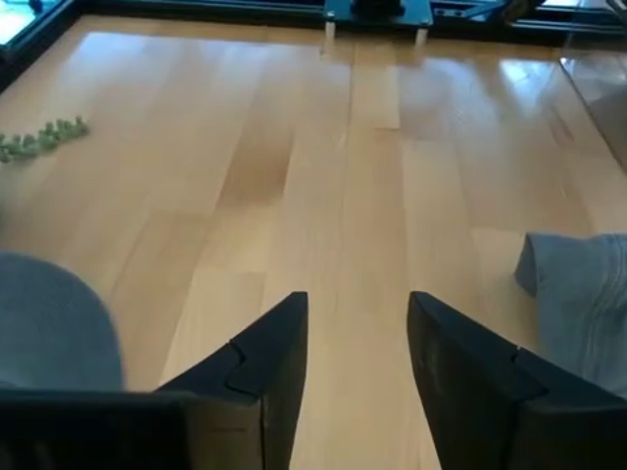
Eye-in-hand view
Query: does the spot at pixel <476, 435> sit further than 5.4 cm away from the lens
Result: yes
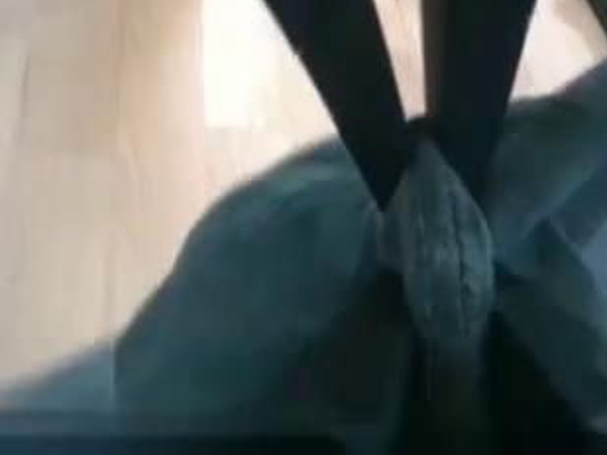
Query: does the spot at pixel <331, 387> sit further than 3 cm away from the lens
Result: yes
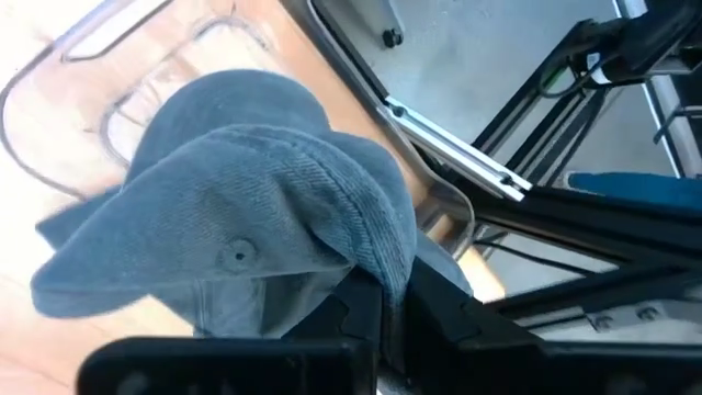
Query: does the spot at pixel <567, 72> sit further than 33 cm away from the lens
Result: yes
